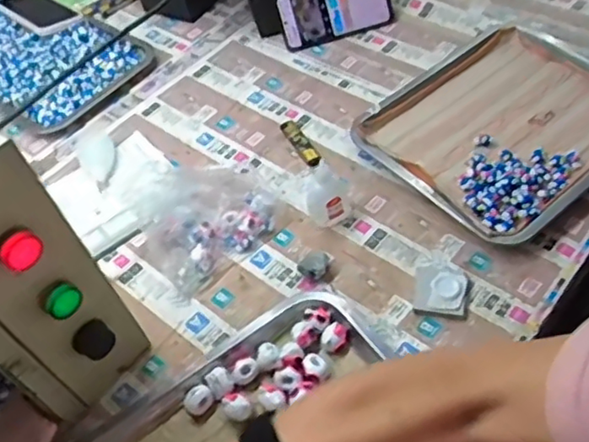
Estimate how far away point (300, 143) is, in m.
0.753
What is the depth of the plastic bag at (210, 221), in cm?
67.6
